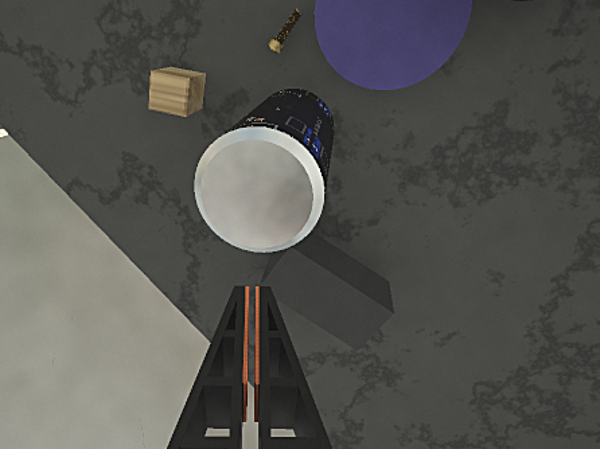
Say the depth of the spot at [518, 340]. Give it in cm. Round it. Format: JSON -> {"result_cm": 34}
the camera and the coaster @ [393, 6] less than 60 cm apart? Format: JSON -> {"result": true}
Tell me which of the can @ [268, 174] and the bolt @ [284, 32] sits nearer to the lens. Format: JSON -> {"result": "can"}
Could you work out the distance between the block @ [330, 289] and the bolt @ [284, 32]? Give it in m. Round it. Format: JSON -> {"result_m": 0.16}
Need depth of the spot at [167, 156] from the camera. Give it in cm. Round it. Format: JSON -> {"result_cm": 31}
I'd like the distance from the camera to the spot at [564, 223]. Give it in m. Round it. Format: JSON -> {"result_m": 0.30}
